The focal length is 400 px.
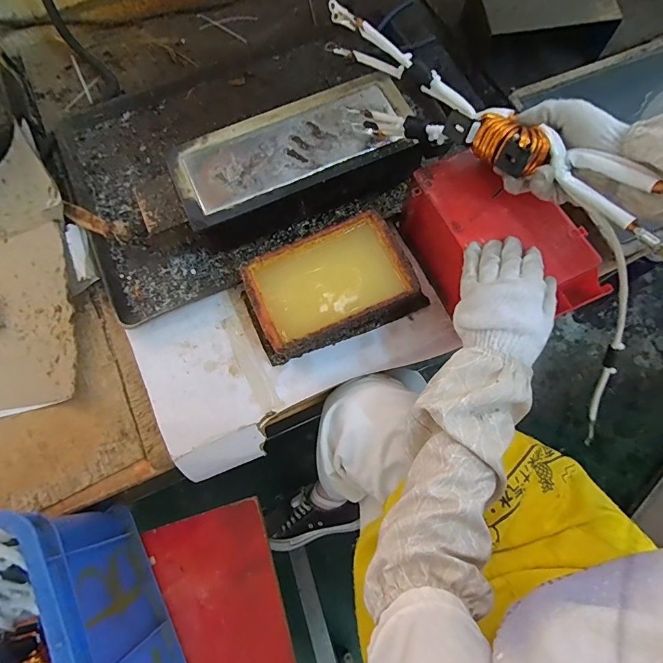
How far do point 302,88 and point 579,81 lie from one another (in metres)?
0.425

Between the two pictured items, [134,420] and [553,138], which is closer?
[553,138]

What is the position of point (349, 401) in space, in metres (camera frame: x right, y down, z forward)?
(0.022, 0.084, 0.477)

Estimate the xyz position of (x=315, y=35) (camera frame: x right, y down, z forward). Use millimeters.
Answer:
(-28, -523, 704)

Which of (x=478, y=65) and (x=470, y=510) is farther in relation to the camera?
(x=478, y=65)

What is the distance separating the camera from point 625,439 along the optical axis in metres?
1.269

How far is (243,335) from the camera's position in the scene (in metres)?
0.551

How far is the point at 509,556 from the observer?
0.411 meters

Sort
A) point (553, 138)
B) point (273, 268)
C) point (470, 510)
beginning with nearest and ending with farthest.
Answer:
point (470, 510)
point (553, 138)
point (273, 268)

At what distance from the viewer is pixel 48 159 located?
661mm

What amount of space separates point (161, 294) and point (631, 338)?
148.2 centimetres

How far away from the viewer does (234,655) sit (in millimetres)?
511

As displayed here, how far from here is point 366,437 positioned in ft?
1.496

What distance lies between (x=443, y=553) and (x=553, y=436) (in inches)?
45.02

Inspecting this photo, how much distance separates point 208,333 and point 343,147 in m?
0.316

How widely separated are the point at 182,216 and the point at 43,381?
1.010 ft

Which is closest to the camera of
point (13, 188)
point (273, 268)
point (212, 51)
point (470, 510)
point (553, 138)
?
point (470, 510)

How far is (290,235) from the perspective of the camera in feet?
1.944

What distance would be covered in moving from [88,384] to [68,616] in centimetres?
28.7

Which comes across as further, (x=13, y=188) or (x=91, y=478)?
(x=13, y=188)

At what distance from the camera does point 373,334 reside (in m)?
0.548

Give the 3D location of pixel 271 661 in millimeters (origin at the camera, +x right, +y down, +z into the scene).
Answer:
(-77, 423, 510)

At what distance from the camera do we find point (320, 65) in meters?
0.682
